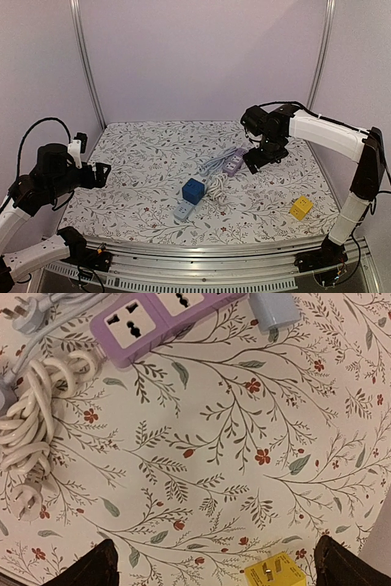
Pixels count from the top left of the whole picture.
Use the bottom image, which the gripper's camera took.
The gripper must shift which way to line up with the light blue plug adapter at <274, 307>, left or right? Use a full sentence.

Relative to my fingers, the light blue plug adapter at <274, 307> is on my right.

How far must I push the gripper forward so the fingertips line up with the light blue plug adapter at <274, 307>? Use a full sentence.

Only counting the approach direction, the light blue plug adapter at <274, 307> is forward of the fingertip plane by 173mm.

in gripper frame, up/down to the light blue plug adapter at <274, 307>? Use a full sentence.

In the wrist camera image, the vertical offset of the light blue plug adapter at <274, 307> from the gripper's pointing line is 114mm up.

